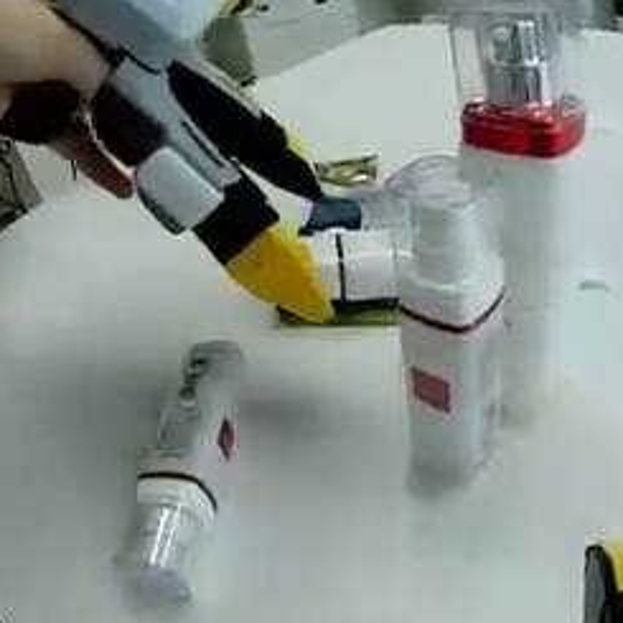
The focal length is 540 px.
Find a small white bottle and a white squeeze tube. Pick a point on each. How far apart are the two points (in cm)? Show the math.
Small white bottle: at (451, 286), depth: about 14.5 cm
White squeeze tube: at (186, 464), depth: about 20.6 cm
Offset across the image: about 10.7 cm
Depth offset = 20.6 - 14.5 = 6.1 cm
Distance = sqrt(offset across the image^2 + depth offset^2) = sqrt(10.7^2 + 6.1^2) = 12.3 cm
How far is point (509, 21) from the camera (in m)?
0.13
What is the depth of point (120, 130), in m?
0.19
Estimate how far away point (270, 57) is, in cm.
285.2
